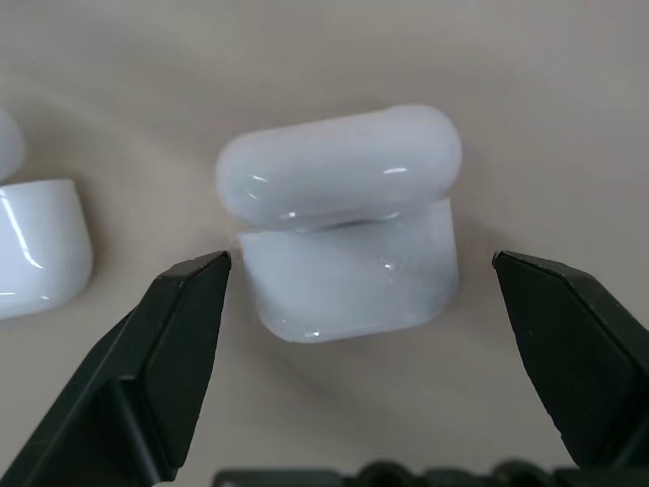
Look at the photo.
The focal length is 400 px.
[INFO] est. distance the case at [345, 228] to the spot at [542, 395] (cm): 5.2
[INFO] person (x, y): No person visible
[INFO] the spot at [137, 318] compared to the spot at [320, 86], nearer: spot at [137, 318]
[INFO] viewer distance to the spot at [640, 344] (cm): 6.1
